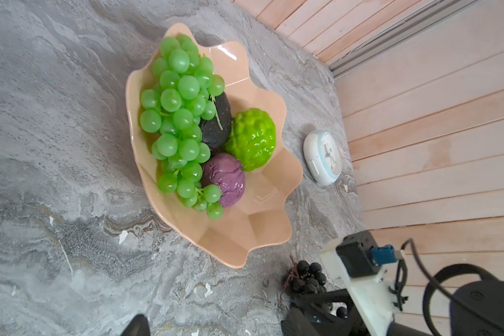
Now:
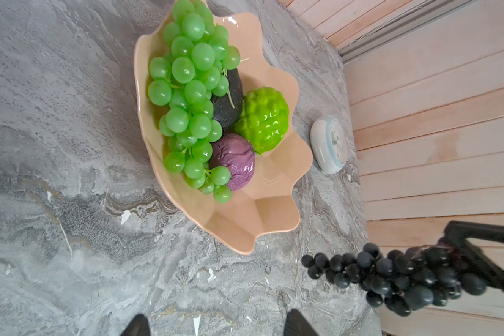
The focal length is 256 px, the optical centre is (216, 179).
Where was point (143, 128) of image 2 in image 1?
[136, 154]
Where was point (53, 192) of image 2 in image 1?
[55, 216]
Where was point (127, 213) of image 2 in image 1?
[125, 233]
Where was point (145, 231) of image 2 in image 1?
[142, 250]
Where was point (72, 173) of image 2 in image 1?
[72, 198]
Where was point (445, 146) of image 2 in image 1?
[439, 152]
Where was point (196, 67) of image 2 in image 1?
[182, 97]
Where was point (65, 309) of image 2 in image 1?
[67, 327]
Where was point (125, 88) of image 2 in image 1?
[121, 116]
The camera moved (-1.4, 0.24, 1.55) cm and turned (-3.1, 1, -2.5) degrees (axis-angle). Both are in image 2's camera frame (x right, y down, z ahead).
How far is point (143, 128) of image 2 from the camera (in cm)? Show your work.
In image 1: (136, 154)
Lens distortion: small
With the camera's turn undone = (136, 154) rotated by (3.1, -1, 2.5) degrees = (132, 136)
Shift in x = 132 − 143 = -11 px
Pixels from centre = 132 − 216 = -84 px
Depth = (focal length × move right − pixels from centre × move ahead) / shift = (256 × (-1.4) − (-84) × 1.55) / (-11) = (-358.4 − (-130.2)) / (-11) = -228.2 / (-11) = 20.7 cm
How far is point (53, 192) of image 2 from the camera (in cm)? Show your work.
In image 1: (55, 216)
Lens distortion: small
With the camera's turn undone = (55, 216) rotated by (3.1, -1, 2.5) degrees = (48, 195)
Shift in x = 48 − 53 = -5 px, too small to triangulate
Depth ≈ 20.0 cm
